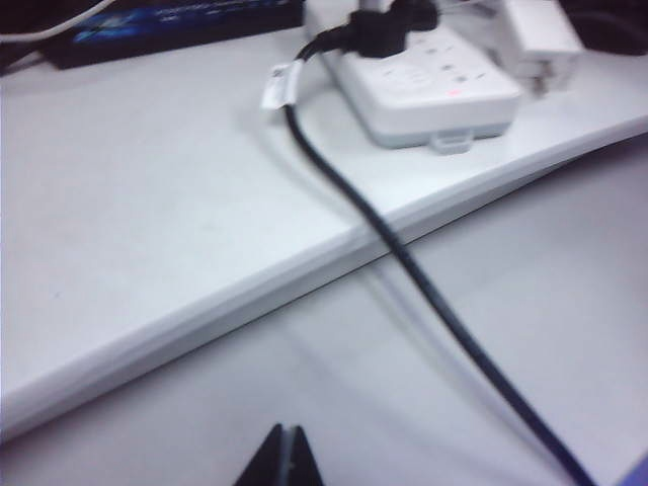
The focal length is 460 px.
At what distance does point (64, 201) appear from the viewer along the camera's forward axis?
0.221 meters

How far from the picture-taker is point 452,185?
24.2 cm

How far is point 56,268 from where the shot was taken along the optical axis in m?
0.189

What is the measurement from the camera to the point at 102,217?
213 mm

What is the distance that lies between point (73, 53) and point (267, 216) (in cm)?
23.2

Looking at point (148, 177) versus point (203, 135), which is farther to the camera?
point (203, 135)

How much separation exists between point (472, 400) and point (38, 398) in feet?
0.549

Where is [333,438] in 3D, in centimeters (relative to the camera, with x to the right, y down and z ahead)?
(0.0, 7.9, 18.6)

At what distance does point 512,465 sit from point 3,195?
0.850ft

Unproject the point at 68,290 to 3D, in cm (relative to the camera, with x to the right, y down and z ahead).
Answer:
(-10.4, 1.8, 18.1)

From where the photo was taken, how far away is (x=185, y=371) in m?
0.205

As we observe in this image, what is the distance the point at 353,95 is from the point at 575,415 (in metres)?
0.202

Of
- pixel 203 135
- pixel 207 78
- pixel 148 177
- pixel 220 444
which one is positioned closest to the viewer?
pixel 220 444

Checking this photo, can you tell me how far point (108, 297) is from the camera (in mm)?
179

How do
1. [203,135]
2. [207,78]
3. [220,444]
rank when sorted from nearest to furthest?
[220,444], [203,135], [207,78]

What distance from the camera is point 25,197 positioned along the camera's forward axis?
0.222 m

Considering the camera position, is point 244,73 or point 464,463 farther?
point 244,73

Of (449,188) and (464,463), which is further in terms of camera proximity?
(449,188)

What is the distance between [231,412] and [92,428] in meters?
0.054

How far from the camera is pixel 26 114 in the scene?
28.3 centimetres

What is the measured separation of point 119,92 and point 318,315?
0.674 ft

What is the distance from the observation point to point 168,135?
0.268 meters

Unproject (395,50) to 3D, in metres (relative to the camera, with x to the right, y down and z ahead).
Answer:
(0.039, -0.120, 0.285)
